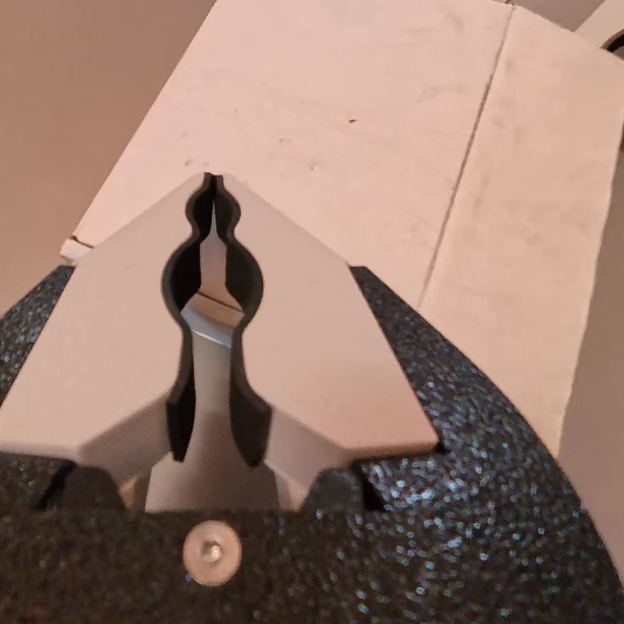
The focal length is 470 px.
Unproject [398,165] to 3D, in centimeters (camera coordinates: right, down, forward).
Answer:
(2.6, -4.8, 15.4)

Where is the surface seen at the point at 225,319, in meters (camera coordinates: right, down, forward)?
(-0.026, 0.001, 0.135)

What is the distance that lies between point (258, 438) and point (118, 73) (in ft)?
0.695

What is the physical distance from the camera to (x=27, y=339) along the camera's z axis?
0.242 ft

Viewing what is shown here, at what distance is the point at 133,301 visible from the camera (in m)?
0.084

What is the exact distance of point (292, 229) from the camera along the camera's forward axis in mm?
108

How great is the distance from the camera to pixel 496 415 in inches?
3.13

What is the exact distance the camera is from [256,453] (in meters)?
0.080

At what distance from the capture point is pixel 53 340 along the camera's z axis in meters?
0.074

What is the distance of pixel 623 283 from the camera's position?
214 millimetres

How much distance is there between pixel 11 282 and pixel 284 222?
14.0 cm

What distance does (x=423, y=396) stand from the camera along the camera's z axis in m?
0.080

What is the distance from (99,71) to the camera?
208 mm

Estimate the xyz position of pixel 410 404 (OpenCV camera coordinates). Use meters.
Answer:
(0.013, 0.012, 0.078)
